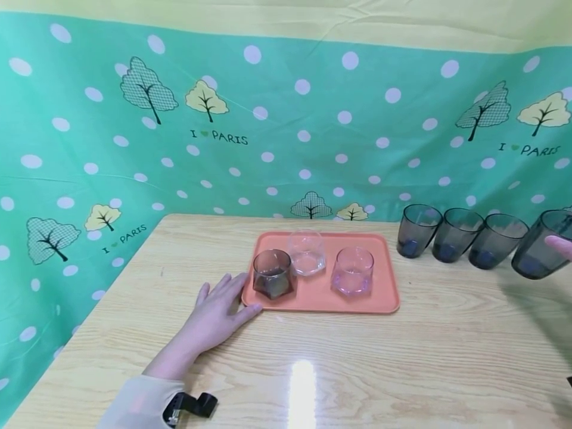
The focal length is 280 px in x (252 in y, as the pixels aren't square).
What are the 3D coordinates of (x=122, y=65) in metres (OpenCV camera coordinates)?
(-0.278, -0.282, 0.501)

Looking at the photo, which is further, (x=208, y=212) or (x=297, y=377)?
(x=208, y=212)

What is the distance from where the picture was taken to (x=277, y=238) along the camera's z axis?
2.152 feet

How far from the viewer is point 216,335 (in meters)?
0.45

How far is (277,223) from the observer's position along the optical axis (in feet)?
2.38

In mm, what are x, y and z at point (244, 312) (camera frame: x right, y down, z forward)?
(-71, 191, 495)

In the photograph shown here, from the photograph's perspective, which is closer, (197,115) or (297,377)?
(297,377)

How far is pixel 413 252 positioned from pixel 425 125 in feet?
0.96

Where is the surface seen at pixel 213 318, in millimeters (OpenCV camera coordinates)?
(-115, 184, 457)

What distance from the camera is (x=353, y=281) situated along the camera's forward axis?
0.55 m

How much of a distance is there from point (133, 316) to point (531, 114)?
2.795 ft

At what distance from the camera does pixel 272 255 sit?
56.1cm

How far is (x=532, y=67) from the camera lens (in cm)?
43.5

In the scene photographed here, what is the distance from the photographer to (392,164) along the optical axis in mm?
576

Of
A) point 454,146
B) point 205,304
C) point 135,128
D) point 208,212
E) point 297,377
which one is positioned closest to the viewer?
point 297,377

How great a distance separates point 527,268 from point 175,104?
69.7 centimetres

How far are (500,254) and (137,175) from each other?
0.82m

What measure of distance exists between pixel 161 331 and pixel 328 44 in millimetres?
605

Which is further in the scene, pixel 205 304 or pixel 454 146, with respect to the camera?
pixel 454 146

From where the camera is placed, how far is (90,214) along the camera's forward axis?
643mm

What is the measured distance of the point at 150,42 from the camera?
18.10 inches

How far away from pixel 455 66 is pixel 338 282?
0.46 metres

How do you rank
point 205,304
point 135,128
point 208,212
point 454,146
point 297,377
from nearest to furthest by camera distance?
point 297,377, point 205,304, point 454,146, point 135,128, point 208,212
